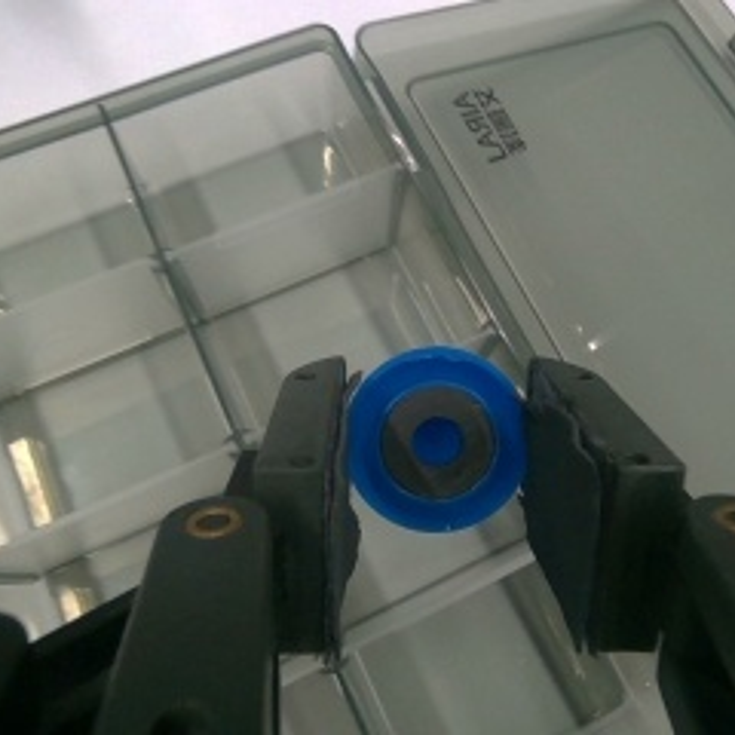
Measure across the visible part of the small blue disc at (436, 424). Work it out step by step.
Real span ≈ 2.5 cm
Opposite edges: (436, 347), (436, 531)
Span in the image = 531 − 347 = 184 px
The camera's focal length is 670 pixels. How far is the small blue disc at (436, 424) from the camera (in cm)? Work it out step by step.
Distance from the camera = focal length × real span / span in the image = 670 × 2.5 / 184 = 9.1 cm
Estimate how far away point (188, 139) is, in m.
0.191
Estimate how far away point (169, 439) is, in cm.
18.4
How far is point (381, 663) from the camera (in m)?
0.169
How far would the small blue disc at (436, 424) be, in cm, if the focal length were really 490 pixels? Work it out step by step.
Distance from the camera = focal length × real span / span in the image = 490 × 2.5 / 184 = 6.7 cm
